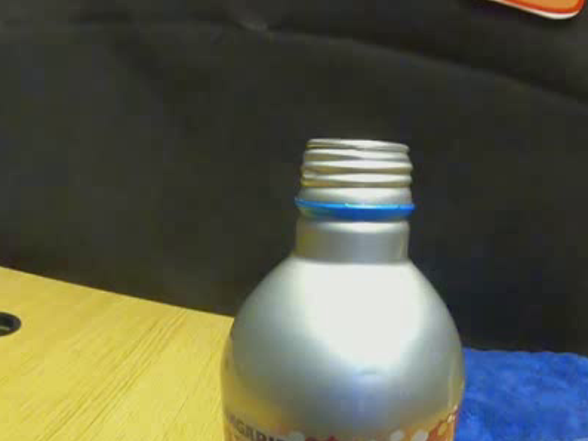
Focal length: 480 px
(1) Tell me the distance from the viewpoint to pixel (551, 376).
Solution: 34.0 centimetres
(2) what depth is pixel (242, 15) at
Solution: 34.9 centimetres
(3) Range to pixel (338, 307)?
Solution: 8.9 centimetres
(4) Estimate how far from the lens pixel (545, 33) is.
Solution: 33.1 centimetres
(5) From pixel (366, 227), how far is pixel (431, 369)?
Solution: 3.5 centimetres
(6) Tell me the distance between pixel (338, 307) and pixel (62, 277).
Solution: 41.7 centimetres
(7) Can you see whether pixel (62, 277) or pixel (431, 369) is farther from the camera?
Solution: Pixel (62, 277)
